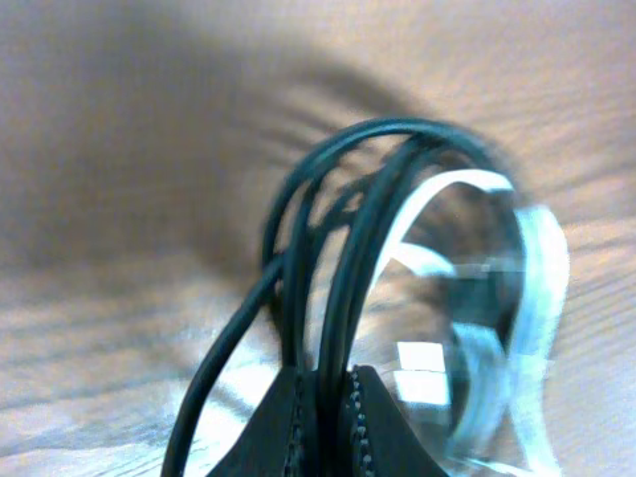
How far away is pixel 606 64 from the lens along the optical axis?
241mm

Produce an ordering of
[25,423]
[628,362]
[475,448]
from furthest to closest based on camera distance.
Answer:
[628,362], [475,448], [25,423]

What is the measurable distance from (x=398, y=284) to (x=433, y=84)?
99 mm

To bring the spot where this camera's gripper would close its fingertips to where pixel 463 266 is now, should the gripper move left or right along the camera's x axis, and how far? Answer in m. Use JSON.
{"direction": "right", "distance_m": 0.067}

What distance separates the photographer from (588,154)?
231mm

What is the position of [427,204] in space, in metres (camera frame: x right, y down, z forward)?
(0.051, -0.016, 0.198)

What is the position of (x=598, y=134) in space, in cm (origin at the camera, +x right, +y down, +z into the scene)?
(15.6, -5.8, 23.4)

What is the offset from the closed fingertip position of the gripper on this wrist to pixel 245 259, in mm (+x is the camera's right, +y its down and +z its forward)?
(-31, -26, 79)

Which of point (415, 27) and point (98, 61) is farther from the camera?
point (415, 27)

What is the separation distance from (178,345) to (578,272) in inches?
7.87

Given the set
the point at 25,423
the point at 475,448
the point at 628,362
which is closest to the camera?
the point at 25,423

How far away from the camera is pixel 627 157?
0.24 m

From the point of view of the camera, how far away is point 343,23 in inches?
7.73

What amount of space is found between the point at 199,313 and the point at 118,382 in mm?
37

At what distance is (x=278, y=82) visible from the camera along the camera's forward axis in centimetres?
18.5

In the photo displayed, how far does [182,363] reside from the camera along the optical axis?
0.540 feet

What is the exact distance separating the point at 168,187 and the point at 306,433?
117 millimetres

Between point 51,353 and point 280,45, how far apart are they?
15.0 centimetres

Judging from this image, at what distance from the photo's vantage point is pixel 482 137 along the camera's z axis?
21.2 cm

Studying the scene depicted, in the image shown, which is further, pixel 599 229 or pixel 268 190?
pixel 599 229

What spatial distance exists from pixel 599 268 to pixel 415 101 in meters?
0.14

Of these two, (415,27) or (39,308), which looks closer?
(39,308)

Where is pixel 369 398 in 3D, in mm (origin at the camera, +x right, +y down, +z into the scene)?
(9, 29, 77)

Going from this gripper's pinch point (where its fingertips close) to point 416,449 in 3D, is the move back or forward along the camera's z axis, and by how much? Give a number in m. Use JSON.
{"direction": "back", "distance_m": 0.034}

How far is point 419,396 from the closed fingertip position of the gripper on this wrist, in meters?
0.11

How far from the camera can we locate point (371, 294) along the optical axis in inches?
7.40

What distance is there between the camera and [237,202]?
176 millimetres
